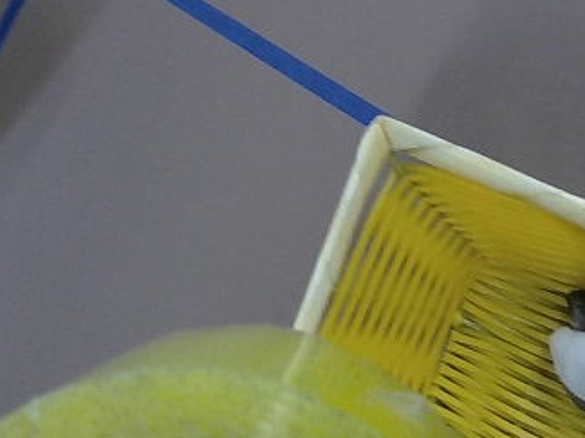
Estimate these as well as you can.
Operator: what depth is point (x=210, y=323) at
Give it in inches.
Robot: 16.2
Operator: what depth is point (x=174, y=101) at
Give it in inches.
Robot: 17.1
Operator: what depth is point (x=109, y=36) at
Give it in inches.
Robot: 18.0
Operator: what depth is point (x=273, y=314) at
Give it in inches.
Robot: 15.5
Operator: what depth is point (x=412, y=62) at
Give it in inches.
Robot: 14.6
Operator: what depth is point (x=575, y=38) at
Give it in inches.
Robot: 13.3
